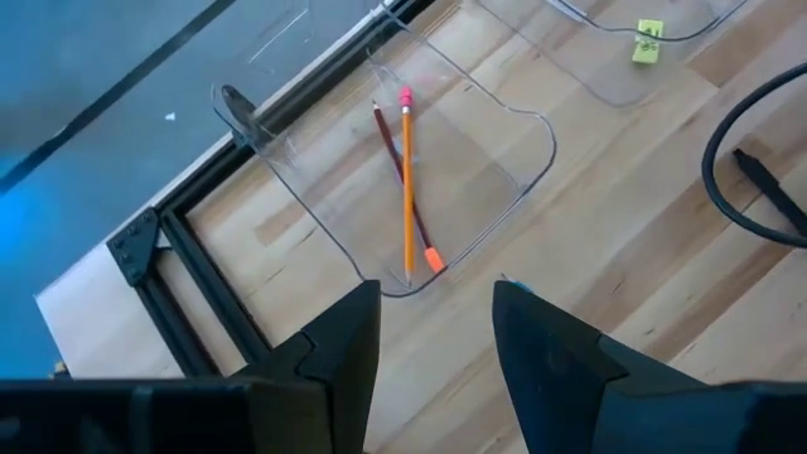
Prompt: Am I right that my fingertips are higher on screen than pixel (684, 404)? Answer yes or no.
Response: Yes

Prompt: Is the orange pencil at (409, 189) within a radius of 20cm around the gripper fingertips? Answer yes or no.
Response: No

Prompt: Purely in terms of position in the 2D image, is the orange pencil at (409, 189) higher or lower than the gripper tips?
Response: Higher

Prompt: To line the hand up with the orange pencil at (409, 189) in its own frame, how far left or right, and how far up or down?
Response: Left: 0.9cm, then down: 4.2cm

